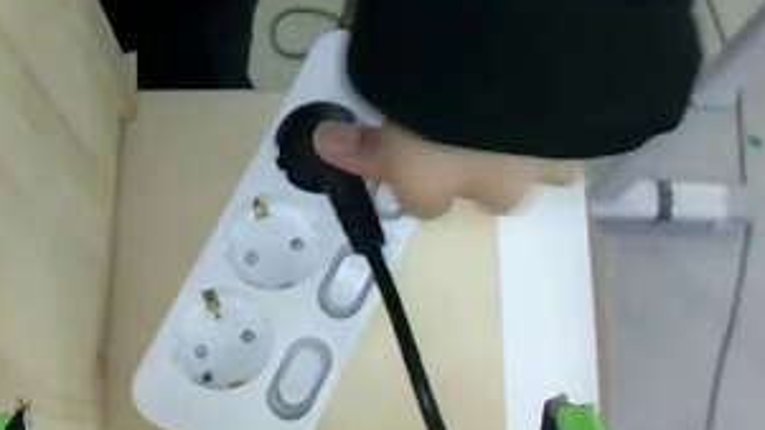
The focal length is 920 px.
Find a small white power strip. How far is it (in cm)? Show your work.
Location: (265, 298)
Edge pixels: (222, 214), (374, 296)
Size in pixels = √((374 - 222)² + (296 - 214)²) = 173 px
Actual size ≈ 6.6 cm
Distance from the camera = focal length · actual size / size in pixels = 920 · 6.6 / 173 = 35.1 cm
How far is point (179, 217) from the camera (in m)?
0.389
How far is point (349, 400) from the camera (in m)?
0.362
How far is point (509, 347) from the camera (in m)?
0.365
